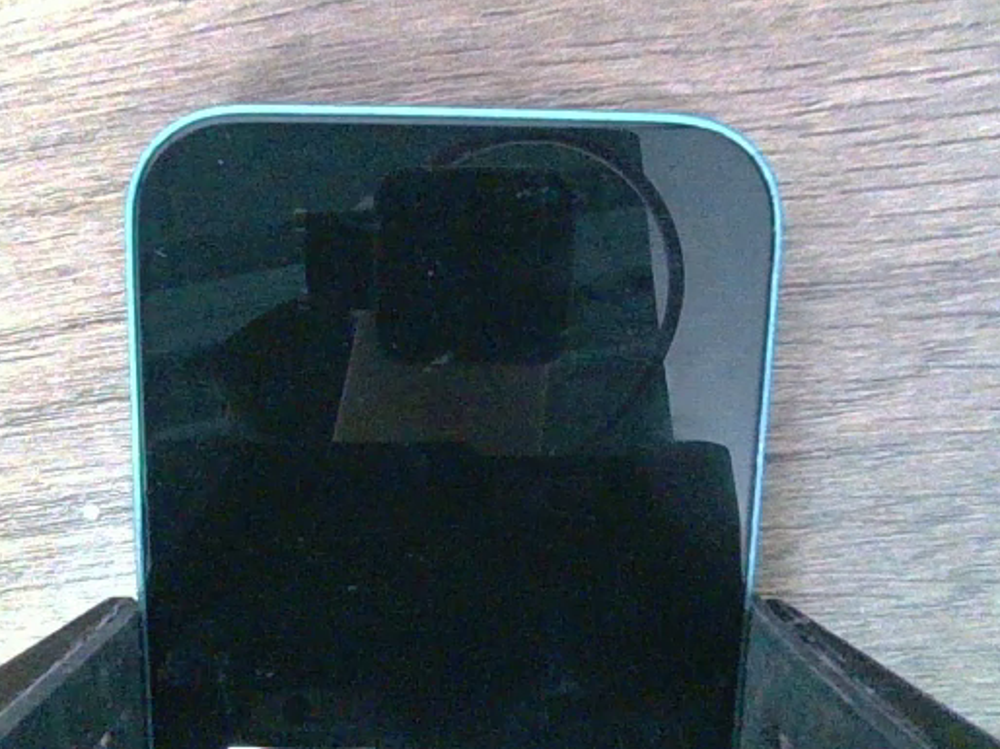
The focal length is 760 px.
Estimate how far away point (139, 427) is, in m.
0.084
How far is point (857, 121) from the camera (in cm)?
8.5
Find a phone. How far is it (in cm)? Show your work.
Location: (450, 349)
Opposite edges: (139, 472), (759, 472)
Apparent size = 759 − 139 = 620 px
Actual size ≈ 7.0 cm
Distance = focal length × actual size / apparent size = 760 × 7.0 / 620 = 8.6 cm
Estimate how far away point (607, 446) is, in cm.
8.4
